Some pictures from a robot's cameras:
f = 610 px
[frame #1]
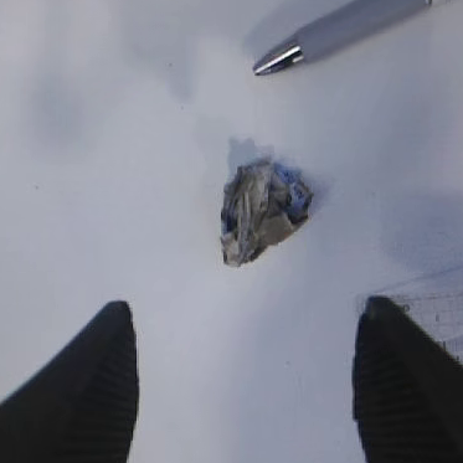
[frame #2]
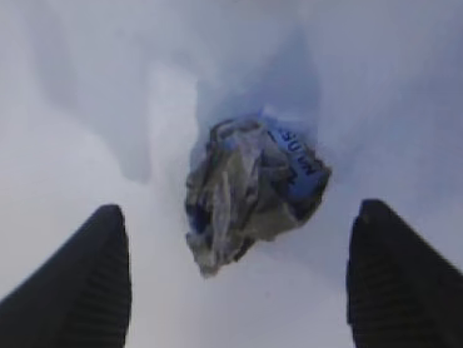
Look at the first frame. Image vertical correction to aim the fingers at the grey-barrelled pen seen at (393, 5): up
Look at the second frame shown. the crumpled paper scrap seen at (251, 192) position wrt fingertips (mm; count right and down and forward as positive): (+4, -2, +6)
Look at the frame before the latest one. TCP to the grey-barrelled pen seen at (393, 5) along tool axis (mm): 85
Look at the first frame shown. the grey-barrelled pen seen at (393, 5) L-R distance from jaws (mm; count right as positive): +47
